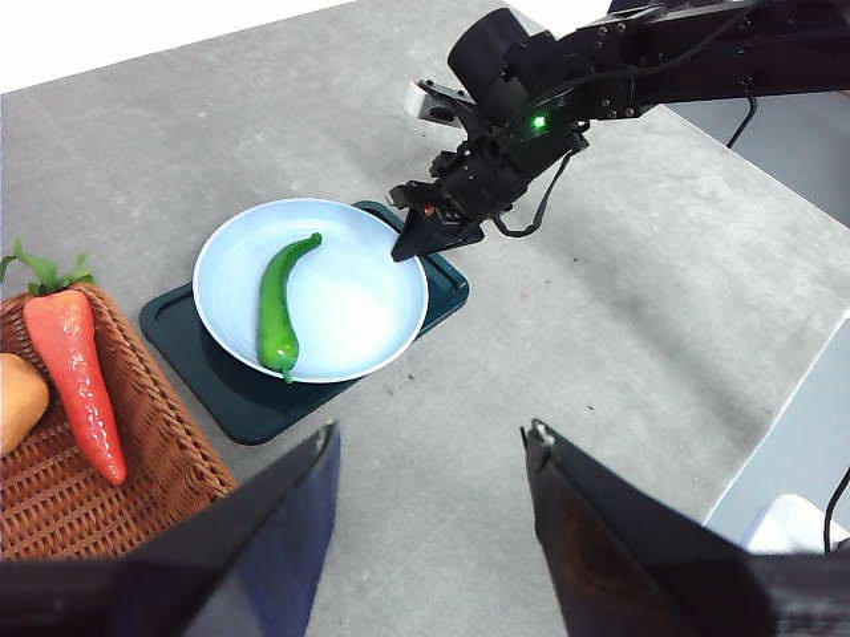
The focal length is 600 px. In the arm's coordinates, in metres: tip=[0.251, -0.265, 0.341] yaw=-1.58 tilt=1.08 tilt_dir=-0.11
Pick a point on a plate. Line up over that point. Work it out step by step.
Plate: pixel (359, 320)
Spot straight below the gripper: below the image
Gap right in the image ≈ -0.013 m
Gap up in the image ≈ 0.293 m
Image right, in the arm's axes = (cos(yaw), sin(yaw)) = (cos(-1.58), sin(-1.58)) = (-0.009, -1.000)
Image up, in the arm's axes = (-sin(yaw), cos(yaw)) = (1.000, -0.009)
Move = gap right × image right + gap up × image up = -0.013 × (-0.009, -1.000) + 0.293 × (1.000, -0.009) = (0.293, 0.010) m
New position = tip + move = (0.251, -0.265) + (0.293, 0.010) = (0.544, -0.255) m
Distance to move = √(0.293² + 0.010²) = 0.293 m
Lined up before moving (within 0.02 m)? 0.293 ≥ 0.02, so no
